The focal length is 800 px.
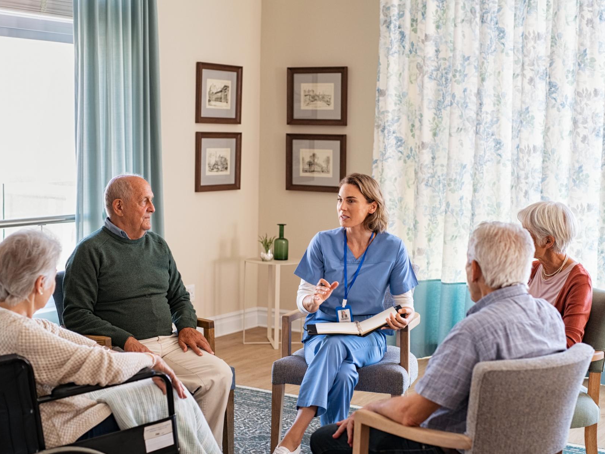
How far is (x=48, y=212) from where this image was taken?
15.6ft

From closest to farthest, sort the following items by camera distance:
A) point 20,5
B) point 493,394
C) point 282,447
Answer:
1. point 493,394
2. point 282,447
3. point 20,5

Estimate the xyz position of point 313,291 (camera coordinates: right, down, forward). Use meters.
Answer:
(0.05, 0.30, 3.67)

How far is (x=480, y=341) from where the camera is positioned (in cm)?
211

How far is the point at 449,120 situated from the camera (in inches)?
205

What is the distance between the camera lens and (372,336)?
353cm

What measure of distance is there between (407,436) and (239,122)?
13.6 feet

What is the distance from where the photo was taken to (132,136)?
4.96m

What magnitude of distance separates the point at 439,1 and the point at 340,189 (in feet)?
6.75

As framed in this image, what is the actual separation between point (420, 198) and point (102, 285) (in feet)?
8.60

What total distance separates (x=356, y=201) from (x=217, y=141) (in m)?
2.36

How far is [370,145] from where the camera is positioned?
5.75m

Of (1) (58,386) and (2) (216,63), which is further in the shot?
(2) (216,63)

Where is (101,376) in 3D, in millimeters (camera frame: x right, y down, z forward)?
(-602, 447, 2399)

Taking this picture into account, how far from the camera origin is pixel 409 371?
348 centimetres

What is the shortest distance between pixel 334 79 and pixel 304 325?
2.68 meters

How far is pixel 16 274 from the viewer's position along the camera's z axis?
2345mm

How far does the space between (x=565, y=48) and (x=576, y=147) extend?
0.60 meters

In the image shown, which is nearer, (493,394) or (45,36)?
(493,394)

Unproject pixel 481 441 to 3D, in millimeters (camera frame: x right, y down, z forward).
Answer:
(462, 555, 2057)

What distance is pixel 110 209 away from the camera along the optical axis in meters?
3.37

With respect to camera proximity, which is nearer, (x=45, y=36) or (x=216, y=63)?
(x=45, y=36)

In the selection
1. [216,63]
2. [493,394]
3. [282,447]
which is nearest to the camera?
[493,394]
